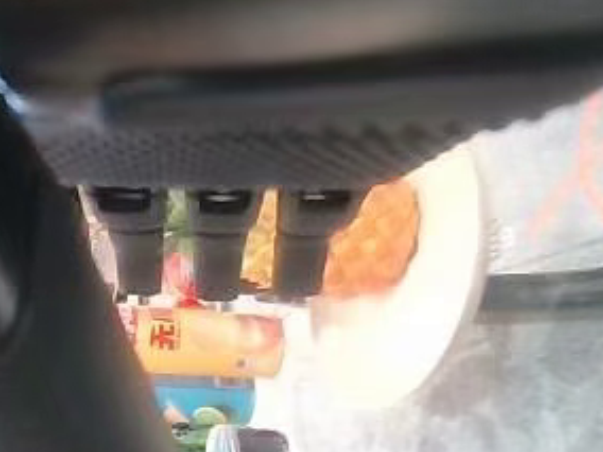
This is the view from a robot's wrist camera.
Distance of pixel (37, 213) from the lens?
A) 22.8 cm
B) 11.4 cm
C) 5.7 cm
C)

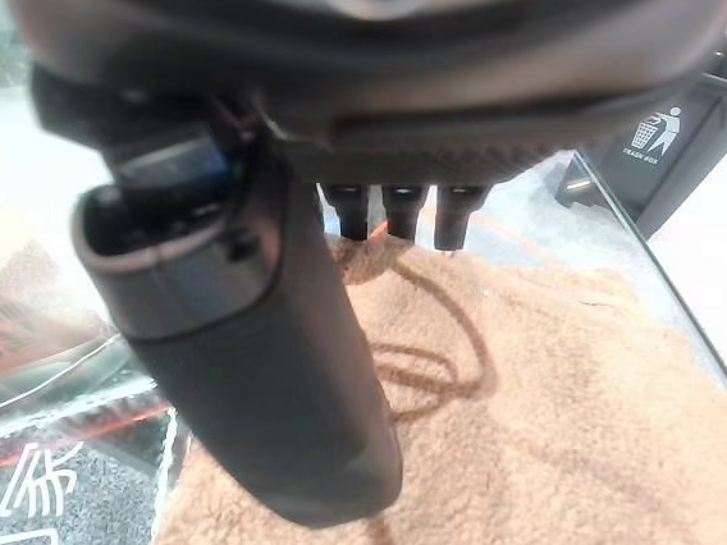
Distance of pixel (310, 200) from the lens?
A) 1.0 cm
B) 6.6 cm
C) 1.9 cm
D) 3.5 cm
B)

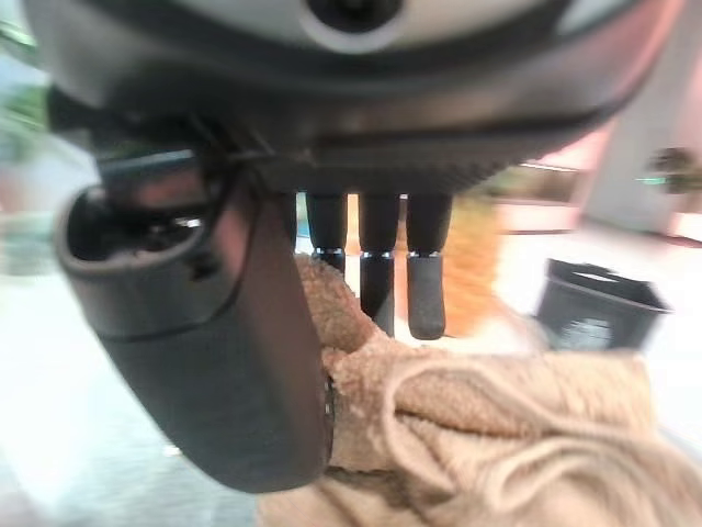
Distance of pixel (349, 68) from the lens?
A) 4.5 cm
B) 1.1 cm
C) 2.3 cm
A)

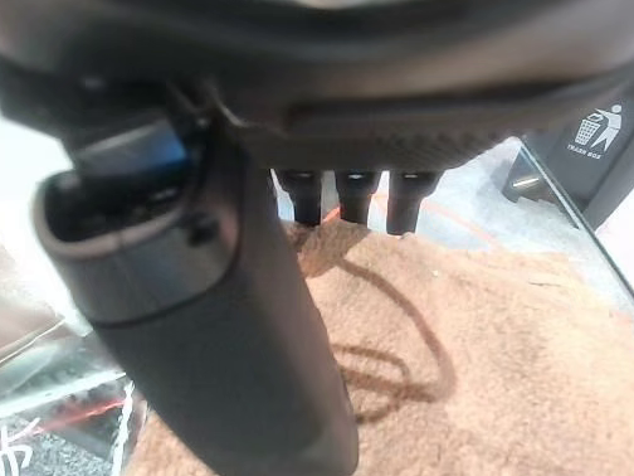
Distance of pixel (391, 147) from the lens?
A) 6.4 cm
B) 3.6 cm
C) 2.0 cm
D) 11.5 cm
A)

